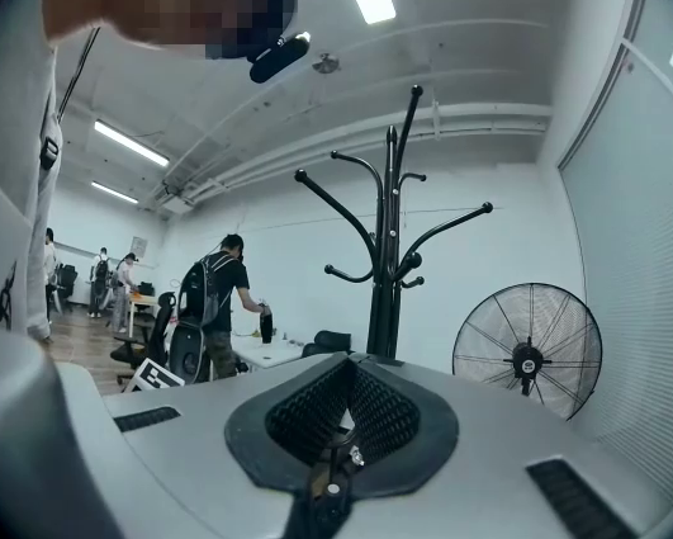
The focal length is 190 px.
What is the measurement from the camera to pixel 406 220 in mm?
1627

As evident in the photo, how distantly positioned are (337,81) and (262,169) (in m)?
1.315

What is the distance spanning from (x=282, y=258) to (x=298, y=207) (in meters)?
0.639

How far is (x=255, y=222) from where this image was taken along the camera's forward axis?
2.541 m

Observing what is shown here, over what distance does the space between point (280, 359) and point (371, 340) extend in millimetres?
1446

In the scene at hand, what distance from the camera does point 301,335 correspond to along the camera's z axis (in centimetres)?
188.0

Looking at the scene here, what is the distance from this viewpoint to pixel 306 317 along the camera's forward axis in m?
1.888

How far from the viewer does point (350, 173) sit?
1.992 meters

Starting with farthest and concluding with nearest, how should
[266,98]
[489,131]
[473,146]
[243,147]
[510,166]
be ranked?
[243,147] > [266,98] > [473,146] > [510,166] > [489,131]

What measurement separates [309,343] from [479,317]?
4.604 feet

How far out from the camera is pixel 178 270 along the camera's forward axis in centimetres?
344.0

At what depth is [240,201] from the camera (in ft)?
9.354

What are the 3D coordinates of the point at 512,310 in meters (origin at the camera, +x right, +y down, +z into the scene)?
(0.865, 0.217, 0.731)

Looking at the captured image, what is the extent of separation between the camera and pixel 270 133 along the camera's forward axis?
220.4 centimetres

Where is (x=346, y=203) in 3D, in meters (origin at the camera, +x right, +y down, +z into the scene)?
(0.102, -0.688, 1.928)

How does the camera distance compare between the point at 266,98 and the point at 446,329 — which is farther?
the point at 266,98

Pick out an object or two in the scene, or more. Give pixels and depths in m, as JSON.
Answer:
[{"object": "stand", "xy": [389, 263], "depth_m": 0.340}]

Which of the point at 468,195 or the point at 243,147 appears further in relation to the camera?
the point at 243,147
